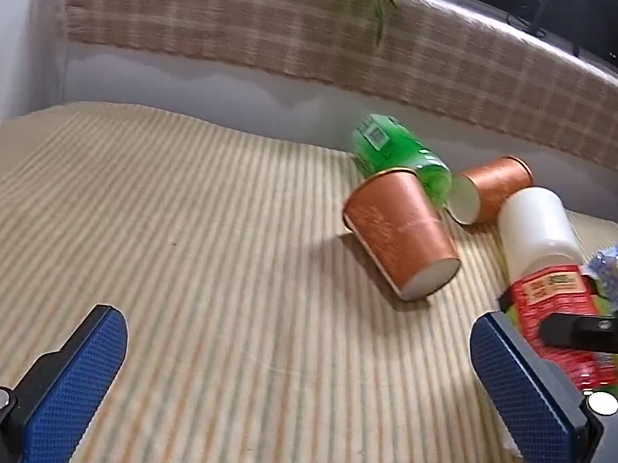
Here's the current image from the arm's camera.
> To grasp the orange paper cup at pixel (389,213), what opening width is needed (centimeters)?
Approximately 5.9 cm
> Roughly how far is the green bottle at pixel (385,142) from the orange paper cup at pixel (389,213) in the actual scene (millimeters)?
Approximately 129 mm
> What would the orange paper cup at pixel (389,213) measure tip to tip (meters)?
Approximately 0.099 m
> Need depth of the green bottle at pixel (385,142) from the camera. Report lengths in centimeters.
Approximately 41.0 cm
